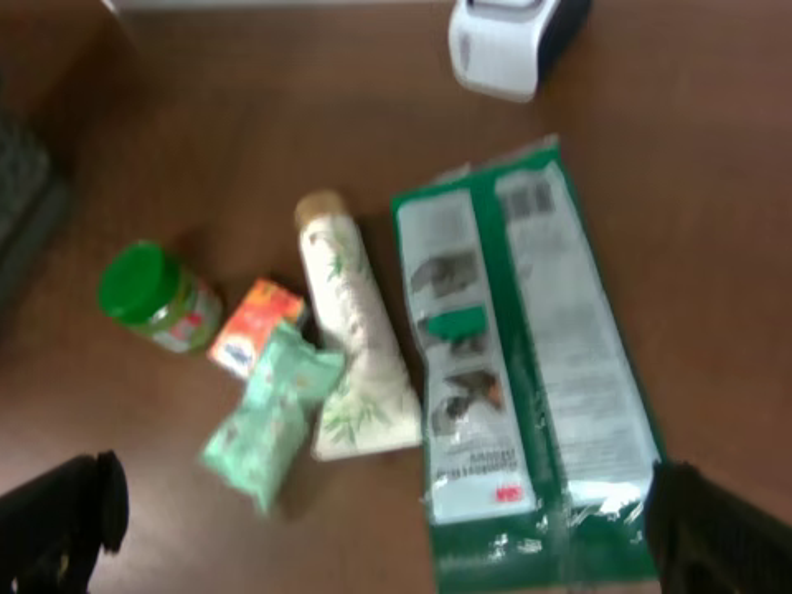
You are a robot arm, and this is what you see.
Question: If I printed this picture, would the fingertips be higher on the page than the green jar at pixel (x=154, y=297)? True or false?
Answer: false

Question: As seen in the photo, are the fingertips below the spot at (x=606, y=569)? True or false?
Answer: false

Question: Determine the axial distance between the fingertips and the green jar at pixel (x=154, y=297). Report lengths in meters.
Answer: about 0.299 meters

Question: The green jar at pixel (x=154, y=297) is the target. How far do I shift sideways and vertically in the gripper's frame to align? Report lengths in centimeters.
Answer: left 16.9 centimeters, then down 10.1 centimeters

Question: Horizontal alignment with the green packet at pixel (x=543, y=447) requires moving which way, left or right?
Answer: right

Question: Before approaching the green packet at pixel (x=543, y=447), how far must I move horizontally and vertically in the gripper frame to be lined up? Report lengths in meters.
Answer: right 0.098 meters, then down 0.137 meters

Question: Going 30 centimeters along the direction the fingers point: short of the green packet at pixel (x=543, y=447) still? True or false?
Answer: false

